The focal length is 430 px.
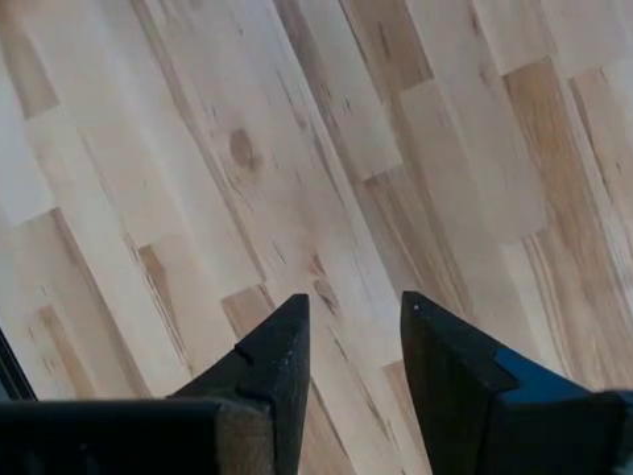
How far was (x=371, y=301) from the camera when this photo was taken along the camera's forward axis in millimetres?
341

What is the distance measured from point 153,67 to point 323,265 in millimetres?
200

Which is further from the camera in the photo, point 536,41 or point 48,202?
point 48,202

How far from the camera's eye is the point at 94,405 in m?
0.036

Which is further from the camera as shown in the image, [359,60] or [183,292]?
[183,292]

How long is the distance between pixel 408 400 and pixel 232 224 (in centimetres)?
20.2

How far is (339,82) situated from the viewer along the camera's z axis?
32.1 centimetres

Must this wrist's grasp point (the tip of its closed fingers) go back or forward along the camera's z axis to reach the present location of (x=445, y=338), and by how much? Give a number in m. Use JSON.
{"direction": "back", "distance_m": 0.030}

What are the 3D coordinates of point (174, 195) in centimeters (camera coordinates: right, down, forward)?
(-11.1, -3.3, 33.7)

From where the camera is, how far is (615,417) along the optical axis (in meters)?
0.040

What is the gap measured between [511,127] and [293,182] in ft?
0.552

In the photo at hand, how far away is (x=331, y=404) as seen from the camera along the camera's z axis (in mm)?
354

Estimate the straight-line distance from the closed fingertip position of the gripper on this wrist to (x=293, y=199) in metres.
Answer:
0.231

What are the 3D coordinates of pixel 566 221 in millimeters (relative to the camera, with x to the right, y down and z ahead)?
(191, -13, 326)

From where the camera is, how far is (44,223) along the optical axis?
34.5cm

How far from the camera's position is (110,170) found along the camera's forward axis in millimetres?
337

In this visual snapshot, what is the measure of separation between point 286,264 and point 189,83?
0.157 meters

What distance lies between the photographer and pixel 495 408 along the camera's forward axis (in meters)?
0.061

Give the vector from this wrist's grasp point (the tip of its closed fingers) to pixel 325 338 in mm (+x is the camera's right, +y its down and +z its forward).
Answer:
(-4, 63, 238)

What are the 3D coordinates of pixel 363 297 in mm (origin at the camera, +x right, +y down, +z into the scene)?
(37, 48, 341)

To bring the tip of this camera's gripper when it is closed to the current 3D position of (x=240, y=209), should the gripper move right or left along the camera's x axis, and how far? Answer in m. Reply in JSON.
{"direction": "left", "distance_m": 0.070}

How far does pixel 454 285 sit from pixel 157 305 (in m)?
0.239

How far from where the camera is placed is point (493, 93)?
0.316 meters

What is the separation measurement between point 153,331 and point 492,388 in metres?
0.336

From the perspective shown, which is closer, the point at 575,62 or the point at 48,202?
the point at 575,62
